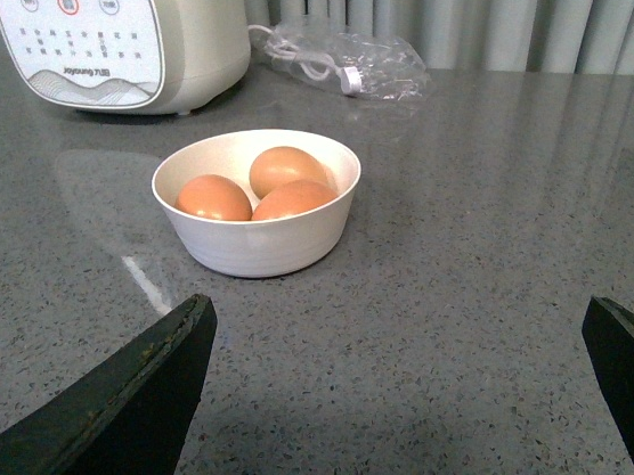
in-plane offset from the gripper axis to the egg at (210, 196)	Left by 0.09 m and down by 0.05 m.
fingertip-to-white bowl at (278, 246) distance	0.14 m.
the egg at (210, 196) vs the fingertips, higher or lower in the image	Higher.
